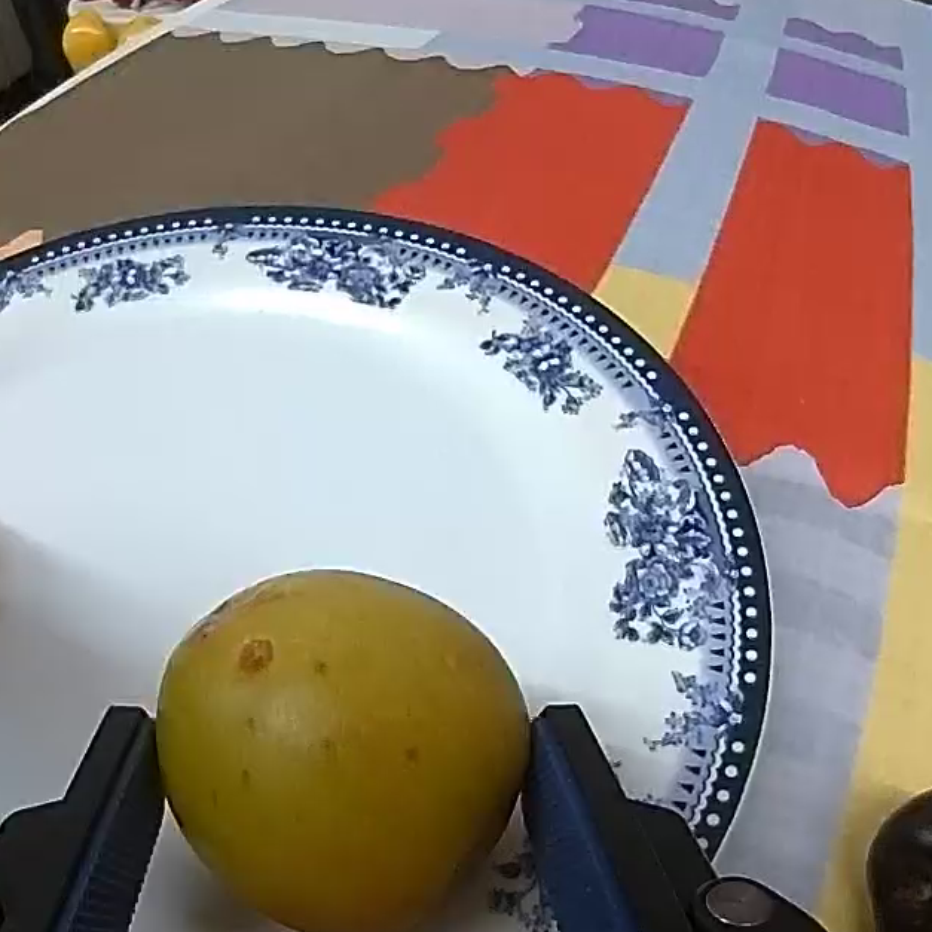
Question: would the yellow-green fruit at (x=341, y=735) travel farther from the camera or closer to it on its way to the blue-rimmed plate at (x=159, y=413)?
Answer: farther

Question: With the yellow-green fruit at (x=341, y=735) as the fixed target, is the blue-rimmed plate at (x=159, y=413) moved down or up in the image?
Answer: down

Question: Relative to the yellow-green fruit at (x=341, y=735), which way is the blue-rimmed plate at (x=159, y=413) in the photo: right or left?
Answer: left

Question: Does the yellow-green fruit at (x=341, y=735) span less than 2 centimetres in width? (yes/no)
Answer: no

